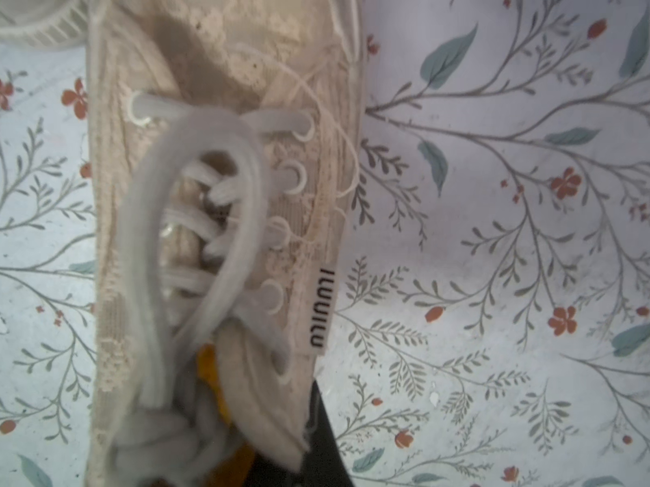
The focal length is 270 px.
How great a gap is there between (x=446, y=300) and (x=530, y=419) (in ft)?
0.336

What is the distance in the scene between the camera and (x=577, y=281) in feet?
0.574

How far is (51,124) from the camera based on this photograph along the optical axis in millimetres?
112

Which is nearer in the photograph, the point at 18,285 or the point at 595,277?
the point at 18,285

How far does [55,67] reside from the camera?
0.356 feet

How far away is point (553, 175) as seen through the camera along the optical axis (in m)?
0.158

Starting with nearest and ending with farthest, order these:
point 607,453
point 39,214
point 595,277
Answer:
point 39,214 < point 595,277 < point 607,453

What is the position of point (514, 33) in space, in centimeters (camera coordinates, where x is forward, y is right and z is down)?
(13.9, 8.9, -9.4)

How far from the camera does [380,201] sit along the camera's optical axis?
0.477 ft

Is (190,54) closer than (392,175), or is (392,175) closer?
(190,54)

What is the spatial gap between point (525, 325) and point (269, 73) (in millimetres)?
189

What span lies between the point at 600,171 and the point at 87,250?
10.71 inches

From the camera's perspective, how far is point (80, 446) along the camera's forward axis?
0.148m

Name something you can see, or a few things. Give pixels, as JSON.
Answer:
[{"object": "orange insole", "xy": [208, 366]}]

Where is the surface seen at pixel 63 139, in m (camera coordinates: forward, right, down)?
(0.114, -0.123, -0.045)

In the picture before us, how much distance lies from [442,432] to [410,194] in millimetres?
145

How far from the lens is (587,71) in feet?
0.488

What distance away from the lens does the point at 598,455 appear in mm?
208
